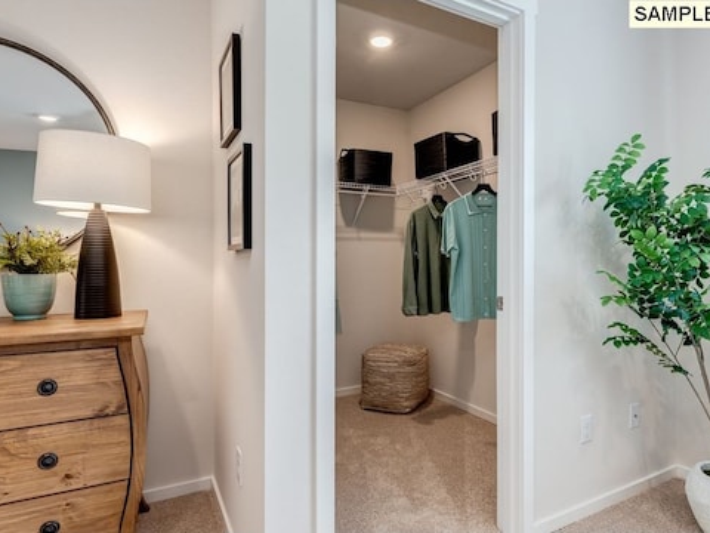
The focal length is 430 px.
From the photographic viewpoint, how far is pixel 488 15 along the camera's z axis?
1.59m

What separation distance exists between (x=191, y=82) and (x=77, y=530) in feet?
5.94

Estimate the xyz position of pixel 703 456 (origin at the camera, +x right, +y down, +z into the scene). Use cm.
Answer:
(169, 92, 193)

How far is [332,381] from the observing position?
4.35 ft

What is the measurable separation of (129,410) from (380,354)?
1887 millimetres

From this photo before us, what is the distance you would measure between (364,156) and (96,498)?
8.29ft

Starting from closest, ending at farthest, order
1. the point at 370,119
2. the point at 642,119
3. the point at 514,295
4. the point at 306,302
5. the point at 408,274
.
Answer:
the point at 306,302 < the point at 514,295 < the point at 642,119 < the point at 408,274 < the point at 370,119

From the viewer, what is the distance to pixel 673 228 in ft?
4.97

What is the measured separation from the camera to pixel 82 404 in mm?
1446

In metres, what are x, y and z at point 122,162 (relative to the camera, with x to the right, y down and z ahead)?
(-0.86, -0.39, 1.65)

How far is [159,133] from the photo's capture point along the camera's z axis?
1.99 m

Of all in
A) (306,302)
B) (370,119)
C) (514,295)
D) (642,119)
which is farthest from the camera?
(370,119)

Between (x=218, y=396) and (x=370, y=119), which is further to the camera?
(x=370, y=119)

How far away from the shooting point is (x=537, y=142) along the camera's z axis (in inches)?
65.1

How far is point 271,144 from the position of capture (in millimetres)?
1256

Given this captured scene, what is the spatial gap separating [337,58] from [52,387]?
2.34 meters

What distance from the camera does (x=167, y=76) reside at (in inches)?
78.9

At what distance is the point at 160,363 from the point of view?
6.62ft

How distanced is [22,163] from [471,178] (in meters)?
2.39

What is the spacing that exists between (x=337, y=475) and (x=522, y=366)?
113 cm

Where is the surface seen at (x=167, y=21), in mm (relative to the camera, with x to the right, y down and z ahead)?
(-842, -1113, 2007)

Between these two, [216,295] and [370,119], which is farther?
[370,119]

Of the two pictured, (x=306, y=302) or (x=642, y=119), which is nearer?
(x=306, y=302)
